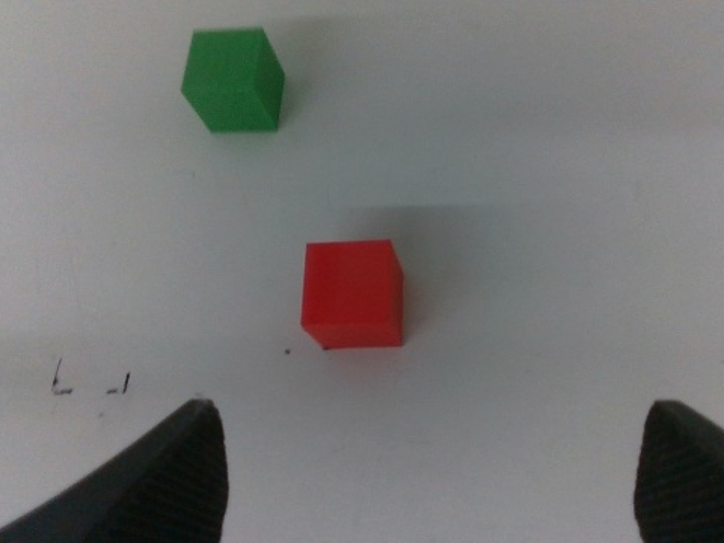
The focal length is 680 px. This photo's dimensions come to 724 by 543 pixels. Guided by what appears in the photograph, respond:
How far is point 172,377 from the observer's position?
435 mm

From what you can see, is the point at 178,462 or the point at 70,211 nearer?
the point at 178,462

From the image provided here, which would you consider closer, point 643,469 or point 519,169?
point 643,469

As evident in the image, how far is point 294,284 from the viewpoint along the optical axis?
1.449ft

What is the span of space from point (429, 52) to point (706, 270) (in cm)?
23.8

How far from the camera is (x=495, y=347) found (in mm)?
402

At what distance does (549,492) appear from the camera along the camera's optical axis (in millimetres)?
372

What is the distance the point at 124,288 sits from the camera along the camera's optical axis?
463mm

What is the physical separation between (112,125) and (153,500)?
470mm

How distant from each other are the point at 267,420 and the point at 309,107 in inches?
8.64

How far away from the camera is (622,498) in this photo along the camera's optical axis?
0.363 meters

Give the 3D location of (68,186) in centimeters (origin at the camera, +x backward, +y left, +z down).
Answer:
(-49.9, 20.8, -6.1)

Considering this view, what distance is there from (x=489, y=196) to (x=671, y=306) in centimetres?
12.8

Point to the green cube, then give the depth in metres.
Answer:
[234, 82], 0.443 metres

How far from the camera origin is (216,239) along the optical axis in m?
0.464

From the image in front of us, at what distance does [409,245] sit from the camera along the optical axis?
1.430 ft

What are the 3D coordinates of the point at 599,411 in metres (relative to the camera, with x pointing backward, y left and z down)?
(-0.379, -0.133, 0.078)

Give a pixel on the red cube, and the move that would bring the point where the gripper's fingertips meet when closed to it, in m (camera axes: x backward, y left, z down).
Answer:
(353, 293), offset (-0.250, 0.017, -0.020)
